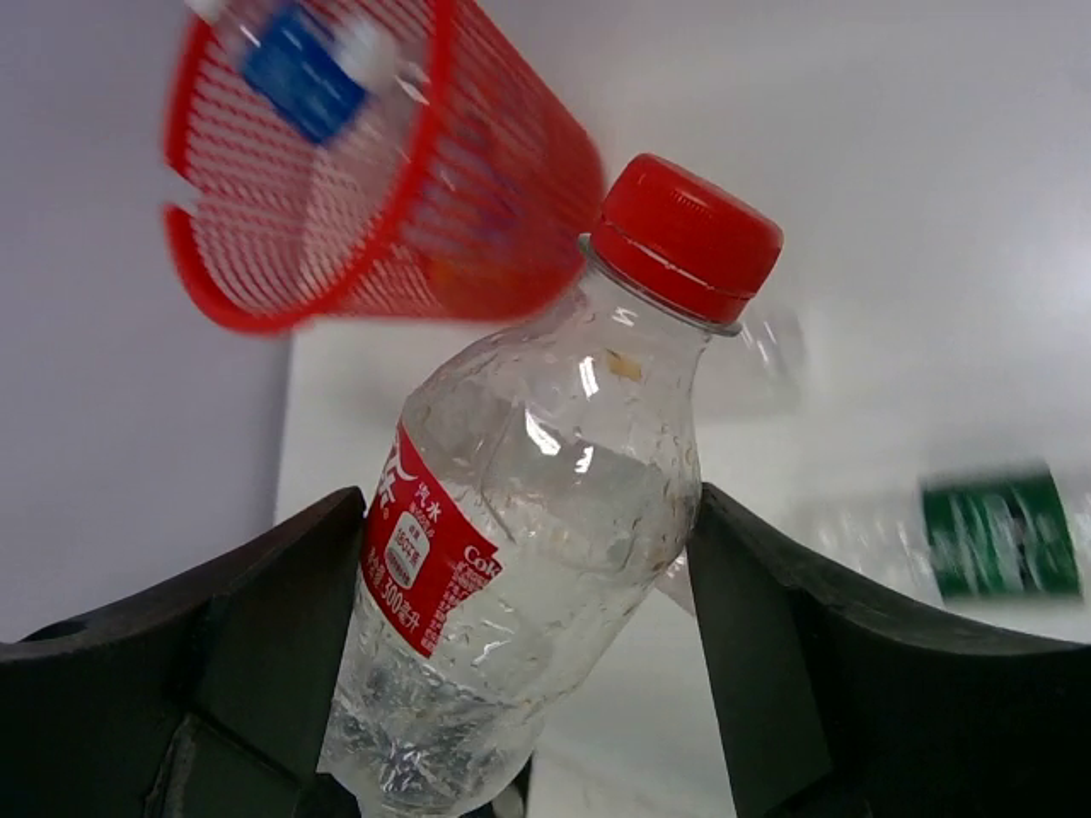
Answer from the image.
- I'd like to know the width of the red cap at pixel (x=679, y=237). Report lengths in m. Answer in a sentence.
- The real width of the red cap at pixel (x=679, y=237) is roughly 0.020 meters.
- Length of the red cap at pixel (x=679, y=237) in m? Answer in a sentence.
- A ruler laid along the red cap at pixel (x=679, y=237) would read about 0.031 meters.
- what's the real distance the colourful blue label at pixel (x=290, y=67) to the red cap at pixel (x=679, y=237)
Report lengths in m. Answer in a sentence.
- The colourful blue label at pixel (x=290, y=67) and the red cap at pixel (x=679, y=237) sit about 0.367 meters from each other.
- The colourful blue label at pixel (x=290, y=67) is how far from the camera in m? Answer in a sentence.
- In camera coordinates, the colourful blue label at pixel (x=290, y=67) has a depth of 0.386 meters.
